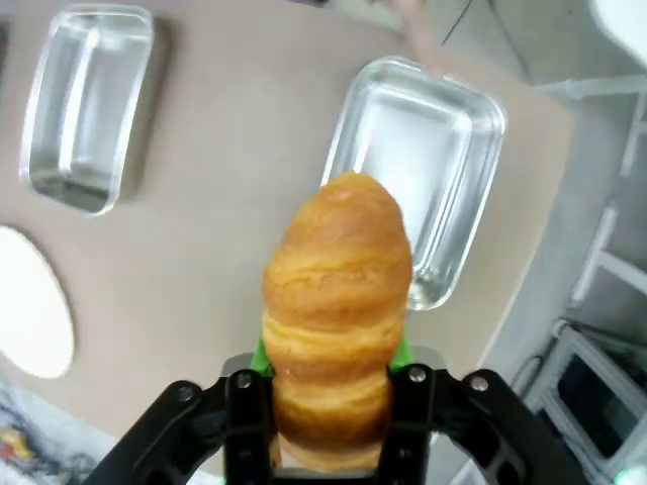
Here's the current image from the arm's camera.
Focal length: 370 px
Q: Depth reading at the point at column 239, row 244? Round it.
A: about 35 cm
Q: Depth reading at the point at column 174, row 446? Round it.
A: about 8 cm
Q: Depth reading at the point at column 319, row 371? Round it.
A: about 10 cm
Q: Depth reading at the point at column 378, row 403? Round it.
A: about 10 cm
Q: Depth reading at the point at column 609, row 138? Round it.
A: about 105 cm
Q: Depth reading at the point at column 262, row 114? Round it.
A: about 31 cm
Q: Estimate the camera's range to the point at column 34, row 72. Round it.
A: about 29 cm
